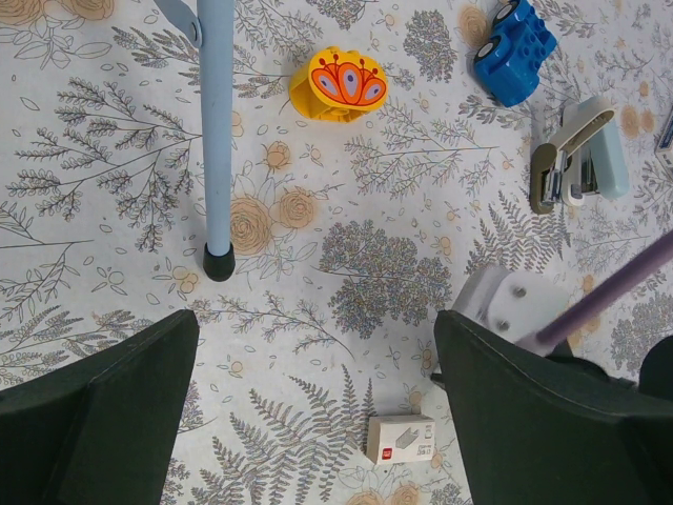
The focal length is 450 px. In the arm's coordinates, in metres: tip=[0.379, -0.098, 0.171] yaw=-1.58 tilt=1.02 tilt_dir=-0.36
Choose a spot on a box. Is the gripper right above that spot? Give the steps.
Box: pixel (402, 433)
Where the gripper would land: (199, 298)
Offset right in the image ≈ 0.152 m
Offset up in the image ≈ -0.105 m
Image right, in the arm's axes = (cos(yaw), sin(yaw)) = (cos(-1.58), sin(-1.58)) = (-0.009, -1.000)
Image up, in the arm's axes = (-sin(yaw), cos(yaw)) = (1.000, -0.009)
Move = offset right × image right + offset up × image up = 0.152 × (-0.009, -1.000) + (-0.105) × (1.000, -0.009) = (-0.106, -0.151) m
New position = tip + move = (0.379, -0.098) + (-0.106, -0.151) = (0.273, -0.249) m
Distance to move = √((-0.106)² + (-0.151)²) = 0.184 m
Lined up (within 0.02 m)? 0.184 ≥ 0.02, so no
